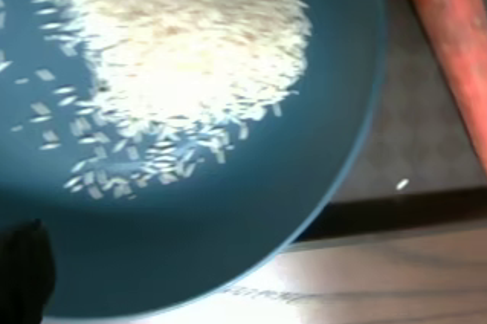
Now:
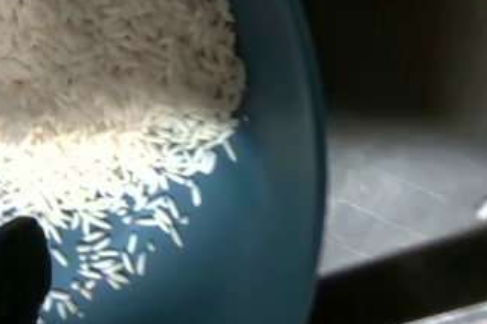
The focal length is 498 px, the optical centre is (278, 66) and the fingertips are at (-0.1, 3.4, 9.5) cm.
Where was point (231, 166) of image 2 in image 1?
[274, 119]
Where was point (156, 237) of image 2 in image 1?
[206, 154]
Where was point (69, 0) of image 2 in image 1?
out of view
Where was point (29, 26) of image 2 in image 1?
out of view
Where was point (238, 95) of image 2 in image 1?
[296, 77]
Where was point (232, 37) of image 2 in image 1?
[305, 44]
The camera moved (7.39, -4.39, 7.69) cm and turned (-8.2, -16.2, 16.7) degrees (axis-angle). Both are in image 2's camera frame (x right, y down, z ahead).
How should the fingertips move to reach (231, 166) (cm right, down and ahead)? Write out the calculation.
Match in image 1: (274, 119)
Lens distortion: small
Corrected for the turn = (274, 119) rotated by (8.2, 16.2, -16.7) degrees = (422, 27)
Shift in x = 422 - 231 = 191 px
Pixels from centre = 422 - 278 = 144 px
Depth = (focal length * move right - pixels from centre * move ahead) / shift = (498 * 7.39 - 144 * 7.69) / 191 = (3680.22 - 1107.36) / 191 = 2572.86 / 191 = 13.5 cm
Right of the camera = (x - centre x) * depth / focal length = (231 - 278) * 13.5 / 498 = -1.3 cm
Down from the camera = (y - centre y) * depth / focal length = (166 - 66) * 13.5 / 498 = 2.7 cm
From the fingertips = (right, down, depth) - fingertips = (-1.3, 2.7, 13.5) - (-0.1, 3.4, 9.5) = (-1.2, -0.7, 4.0) cm
Is that point where the fingertips would close? no
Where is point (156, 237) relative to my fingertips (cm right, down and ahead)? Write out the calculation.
Match in image 1: (206, 154)
Lens distortion: small
Corrected for the turn = (206, 154) rotated by (8.2, 16.2, -16.7) degrees = (364, 79)
Shift in x = 364 - 156 = 208 px
Pixels from centre = 364 - 278 = 86 px
Depth = (focal length * move right - pixels from centre * move ahead) / shift = (498 * 7.39 - 86 * 7.69) / 208 = (3680.22 - 661.34) / 208 = 3018.88 / 208 = 14.5 cm
Right of the camera = (x - centre x) * depth / focal length = (156 - 278) * 14.5 / 498 = -3.6 cm
Down from the camera = (y - centre y) * depth / focal length = (237 - 66) * 14.5 / 498 = 5.0 cm
From the fingertips = (right, down, depth) - fingertips = (-3.6, 5.0, 14.5) - (-0.1, 3.4, 9.5) = (-3.5, 1.6, 5.0) cm
Is that point where the fingertips would close? no
